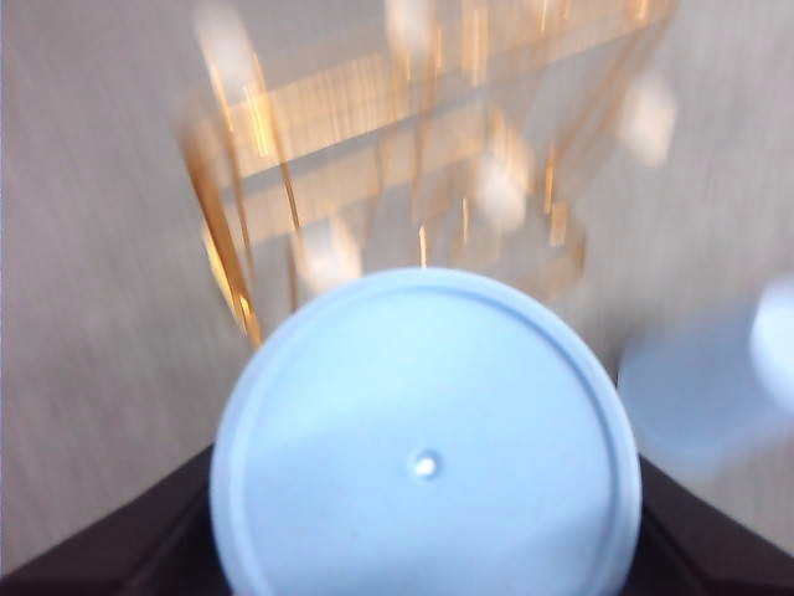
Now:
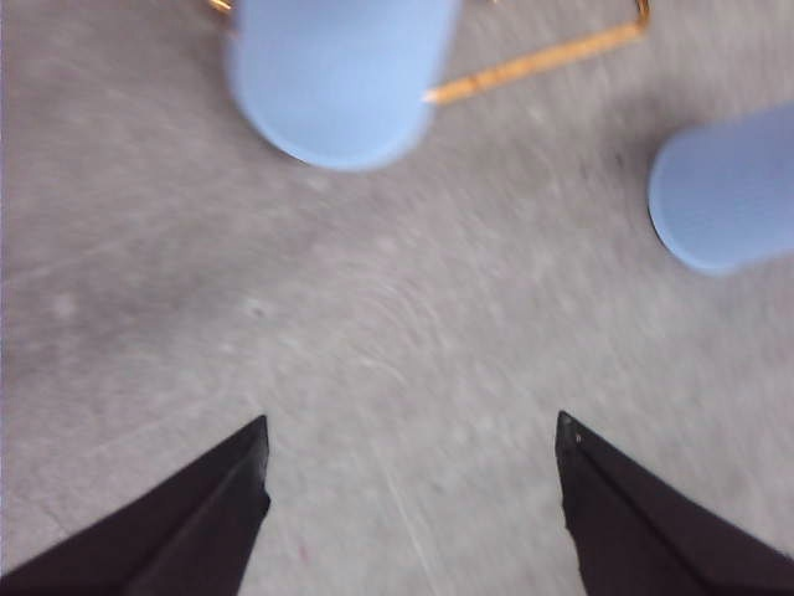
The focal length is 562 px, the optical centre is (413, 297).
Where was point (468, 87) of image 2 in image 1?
hidden
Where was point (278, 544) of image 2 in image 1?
out of view
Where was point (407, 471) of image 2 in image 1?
out of view
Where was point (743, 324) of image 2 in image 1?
[746, 512]
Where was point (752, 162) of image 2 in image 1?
[691, 373]
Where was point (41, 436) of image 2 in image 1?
out of view
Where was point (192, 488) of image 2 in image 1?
on the gripper
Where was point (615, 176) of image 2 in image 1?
hidden
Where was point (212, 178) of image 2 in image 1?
hidden
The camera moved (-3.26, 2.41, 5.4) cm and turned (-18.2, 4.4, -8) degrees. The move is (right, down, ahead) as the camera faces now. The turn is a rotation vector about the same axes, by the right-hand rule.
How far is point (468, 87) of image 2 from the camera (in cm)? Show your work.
In image 1: hidden, so can't triangulate
Estimated depth ~ 30.4 cm
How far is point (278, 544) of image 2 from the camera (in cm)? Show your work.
In image 1: out of view, so can't triangulate
Estimated depth ~ 26.3 cm
